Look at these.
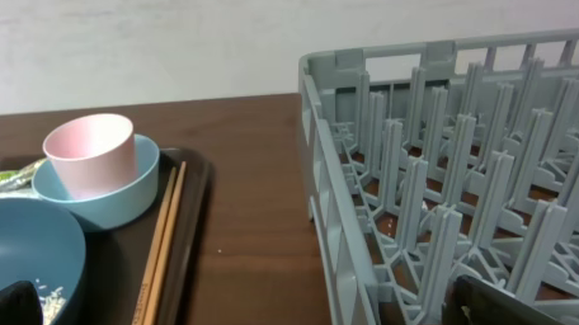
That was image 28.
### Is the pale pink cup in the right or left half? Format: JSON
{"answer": "left"}

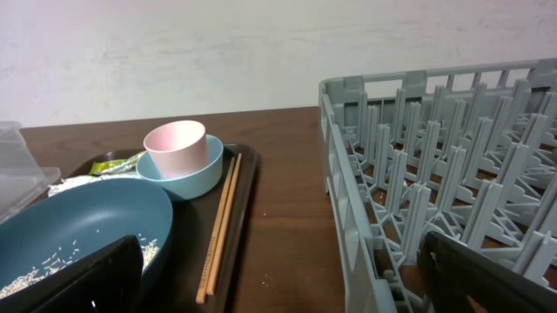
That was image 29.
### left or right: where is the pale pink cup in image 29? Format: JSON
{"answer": "left"}

